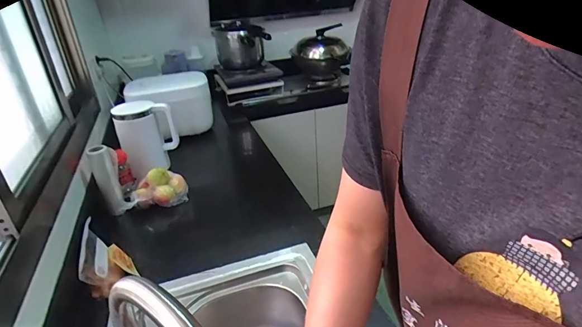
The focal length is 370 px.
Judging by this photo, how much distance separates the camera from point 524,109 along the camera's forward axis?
0.201 metres

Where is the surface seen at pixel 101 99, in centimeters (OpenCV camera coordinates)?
(-74.9, -25.6, 145.6)

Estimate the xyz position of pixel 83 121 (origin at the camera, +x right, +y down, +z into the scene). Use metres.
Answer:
(-0.617, -0.124, 1.092)

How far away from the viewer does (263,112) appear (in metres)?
1.793

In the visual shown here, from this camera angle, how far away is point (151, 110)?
3.796ft

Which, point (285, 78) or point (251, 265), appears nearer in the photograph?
point (251, 265)

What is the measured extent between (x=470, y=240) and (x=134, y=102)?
1160 mm

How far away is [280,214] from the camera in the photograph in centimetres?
213.2

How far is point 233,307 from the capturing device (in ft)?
3.543

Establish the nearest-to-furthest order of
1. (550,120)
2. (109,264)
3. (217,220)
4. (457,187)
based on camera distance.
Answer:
(550,120)
(457,187)
(109,264)
(217,220)

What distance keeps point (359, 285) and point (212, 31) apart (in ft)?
5.932

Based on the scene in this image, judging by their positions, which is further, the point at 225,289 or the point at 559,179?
the point at 225,289

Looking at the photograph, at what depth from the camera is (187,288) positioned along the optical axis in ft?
2.518

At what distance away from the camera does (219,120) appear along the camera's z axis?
1.828m

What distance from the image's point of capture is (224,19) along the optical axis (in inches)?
80.14

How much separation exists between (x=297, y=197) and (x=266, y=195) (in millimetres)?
234

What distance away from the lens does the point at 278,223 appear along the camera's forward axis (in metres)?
2.106

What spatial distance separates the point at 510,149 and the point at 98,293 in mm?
779

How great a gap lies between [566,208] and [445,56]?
0.117 meters

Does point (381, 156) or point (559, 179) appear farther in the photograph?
point (381, 156)

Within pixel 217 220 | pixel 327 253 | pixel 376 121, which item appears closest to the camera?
pixel 376 121

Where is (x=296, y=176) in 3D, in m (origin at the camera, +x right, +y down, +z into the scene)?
(0.031, 0.067, 1.964)

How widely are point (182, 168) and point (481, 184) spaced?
56.08 inches
